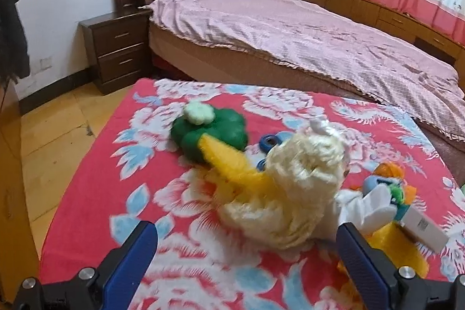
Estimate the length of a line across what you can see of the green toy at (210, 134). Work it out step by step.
Real size ≈ 9.1 cm
Edge pixels: (171, 127), (247, 142)
Size in the image = sqrt((247 - 171)^2 + (142 - 127)^2) = 77 px
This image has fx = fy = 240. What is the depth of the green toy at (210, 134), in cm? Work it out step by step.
Depth = focal length * real size / size in the image = 240 * 9.1 / 77 = 28.4 cm
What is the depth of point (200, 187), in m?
0.238
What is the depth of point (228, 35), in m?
0.964
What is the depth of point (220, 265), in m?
0.181
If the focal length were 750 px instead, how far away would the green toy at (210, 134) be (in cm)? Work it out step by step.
Depth = focal length * real size / size in the image = 750 * 9.1 / 77 = 88.6 cm
